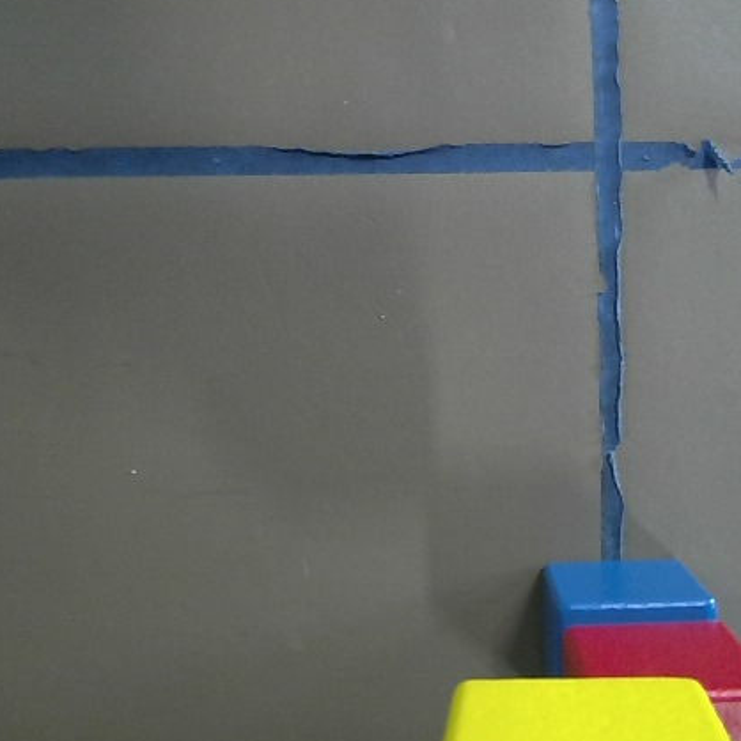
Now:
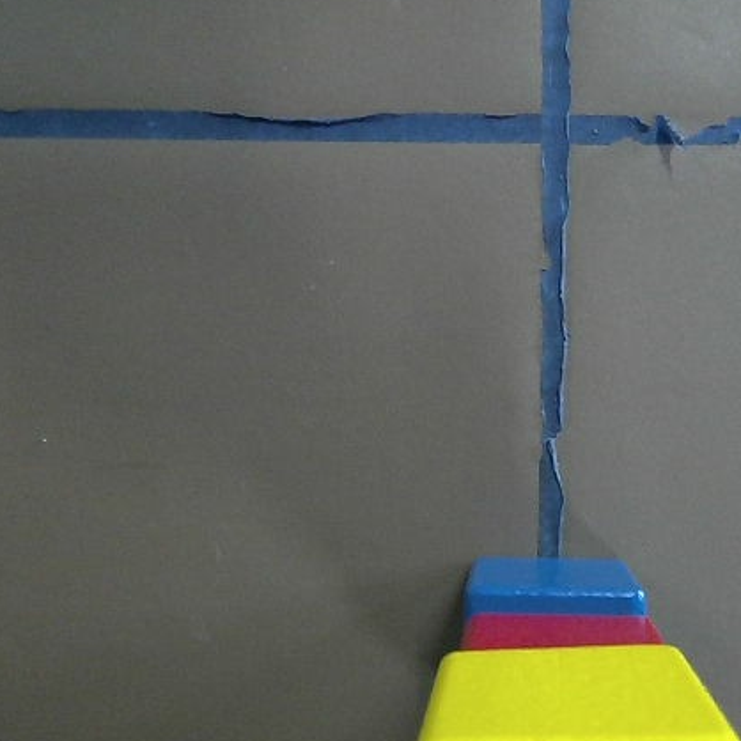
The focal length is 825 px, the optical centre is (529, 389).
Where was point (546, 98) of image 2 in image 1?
[599, 126]
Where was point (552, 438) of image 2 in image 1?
[612, 451]
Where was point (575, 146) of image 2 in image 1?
[627, 172]
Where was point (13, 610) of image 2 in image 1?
[113, 630]
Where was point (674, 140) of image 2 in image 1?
[719, 165]
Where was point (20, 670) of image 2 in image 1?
[123, 685]
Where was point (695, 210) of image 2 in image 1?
[740, 231]
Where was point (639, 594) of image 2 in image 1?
[711, 603]
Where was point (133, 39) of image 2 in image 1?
[193, 75]
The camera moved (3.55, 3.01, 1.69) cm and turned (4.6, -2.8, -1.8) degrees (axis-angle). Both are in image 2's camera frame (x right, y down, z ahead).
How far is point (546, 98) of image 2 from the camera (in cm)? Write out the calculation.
Same point in image 1: (599, 126)
Lens distortion: small
With the camera's turn undone = (599, 126) rotated by (-4.6, 2.8, 1.8) degrees = (645, 199)
Parallax in y = 199 − 98 = 101 px
Pixels from centre = 199 − 389 = -190 px
Depth = (focal length × move down − pixels from centre × move ahead) ÷ parallax = (825 × 3.01 − (-190) × 1.69) ÷ 101 = (2483.25 − (-321.1)) ÷ 101 = 2804.35 ÷ 101 = 27.8 cm
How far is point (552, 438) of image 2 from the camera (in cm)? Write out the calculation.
Same point in image 1: (612, 451)
Lens distortion: small
With the camera's turn undone = (612, 451) rotated by (-4.6, 2.8, 1.8) degrees = (651, 522)
Parallax in x = 651 − 552 = 99 px
Pixels from centre = 651 − 529 = 122 px
Depth = (focal length × move right − pixels from centre × move ahead) ÷ parallax = (825 × 3.55 − 122 × 1.69) ÷ 99 = (2928.75 − 206.18) ÷ 99 = 2722.57 ÷ 99 = 27.5 cm
